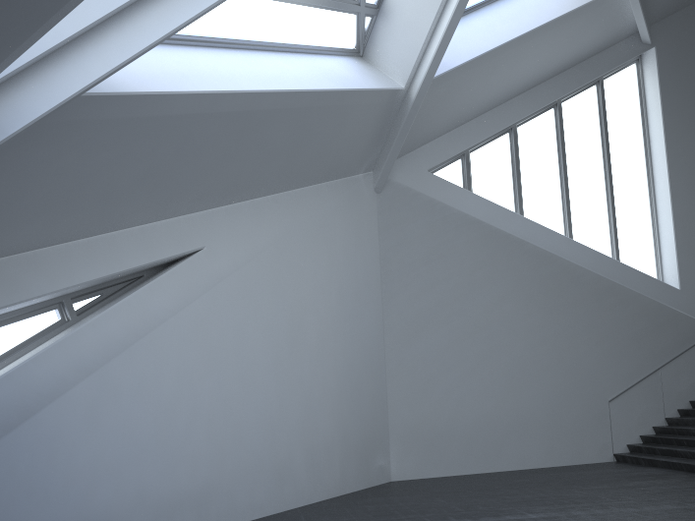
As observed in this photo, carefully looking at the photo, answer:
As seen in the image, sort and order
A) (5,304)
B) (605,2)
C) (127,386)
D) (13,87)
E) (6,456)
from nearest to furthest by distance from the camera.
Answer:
(13,87) → (6,456) → (5,304) → (127,386) → (605,2)

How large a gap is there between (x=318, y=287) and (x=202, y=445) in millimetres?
4215

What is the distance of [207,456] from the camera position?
11.0 metres

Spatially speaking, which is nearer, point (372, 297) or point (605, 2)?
point (372, 297)

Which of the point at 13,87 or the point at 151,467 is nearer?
the point at 13,87

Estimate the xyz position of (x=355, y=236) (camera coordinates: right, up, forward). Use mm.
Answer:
(145, 442, 16055)

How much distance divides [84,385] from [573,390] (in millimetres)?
11981

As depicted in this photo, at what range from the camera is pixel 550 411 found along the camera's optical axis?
1801 centimetres

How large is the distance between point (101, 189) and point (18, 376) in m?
2.20

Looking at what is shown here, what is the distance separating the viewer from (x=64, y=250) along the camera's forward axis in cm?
951

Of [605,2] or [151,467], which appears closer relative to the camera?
[151,467]

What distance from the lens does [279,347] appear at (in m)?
13.0

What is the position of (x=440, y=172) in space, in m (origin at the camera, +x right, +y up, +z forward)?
(1.99, 1.88, 18.63)

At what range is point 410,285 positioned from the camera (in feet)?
56.4

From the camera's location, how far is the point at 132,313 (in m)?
10.1

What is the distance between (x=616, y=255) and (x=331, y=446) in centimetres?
922

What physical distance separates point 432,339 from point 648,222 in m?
6.94

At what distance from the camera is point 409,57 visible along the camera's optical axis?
1512 centimetres

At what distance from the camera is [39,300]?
367 inches

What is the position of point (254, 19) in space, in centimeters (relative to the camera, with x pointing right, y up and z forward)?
(-128, 330, 1197)

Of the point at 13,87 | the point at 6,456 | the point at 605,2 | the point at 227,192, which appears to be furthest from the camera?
the point at 605,2

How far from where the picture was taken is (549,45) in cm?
1814

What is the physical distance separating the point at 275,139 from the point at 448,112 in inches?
240
